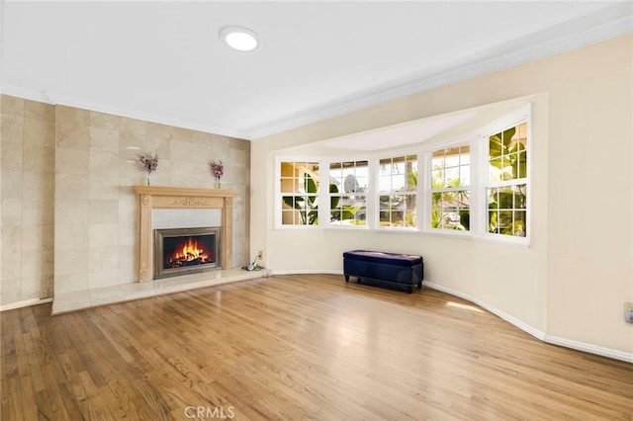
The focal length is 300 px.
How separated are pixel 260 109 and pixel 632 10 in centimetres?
388

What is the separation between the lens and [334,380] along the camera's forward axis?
2129mm

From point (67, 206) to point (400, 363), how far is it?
445 cm

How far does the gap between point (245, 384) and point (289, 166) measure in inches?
166

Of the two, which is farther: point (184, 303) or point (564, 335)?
point (184, 303)

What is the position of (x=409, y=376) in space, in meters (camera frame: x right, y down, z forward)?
(0.69, 1.22, 2.19)

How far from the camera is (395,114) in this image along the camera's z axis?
3.70m

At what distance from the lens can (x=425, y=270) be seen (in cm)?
478

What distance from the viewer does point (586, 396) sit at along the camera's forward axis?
1953 millimetres

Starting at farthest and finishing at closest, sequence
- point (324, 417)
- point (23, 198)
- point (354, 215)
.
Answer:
1. point (354, 215)
2. point (23, 198)
3. point (324, 417)

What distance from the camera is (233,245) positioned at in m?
5.64

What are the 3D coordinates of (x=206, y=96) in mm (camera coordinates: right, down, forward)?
(-1464, -1517, 3963)

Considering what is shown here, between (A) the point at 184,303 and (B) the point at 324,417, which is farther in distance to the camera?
(A) the point at 184,303

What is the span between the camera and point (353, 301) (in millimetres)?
3969

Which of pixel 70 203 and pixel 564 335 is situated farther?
pixel 70 203

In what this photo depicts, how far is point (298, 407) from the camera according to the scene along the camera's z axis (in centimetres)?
185

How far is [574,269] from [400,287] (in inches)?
94.0

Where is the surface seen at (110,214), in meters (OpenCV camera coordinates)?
(-2.98, 0.06, 4.31)

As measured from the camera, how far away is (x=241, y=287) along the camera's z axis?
4652 mm

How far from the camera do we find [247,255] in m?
5.84

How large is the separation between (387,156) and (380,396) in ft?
13.3

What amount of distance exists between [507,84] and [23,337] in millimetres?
5246

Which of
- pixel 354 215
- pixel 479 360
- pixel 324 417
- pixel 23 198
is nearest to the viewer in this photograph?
pixel 324 417
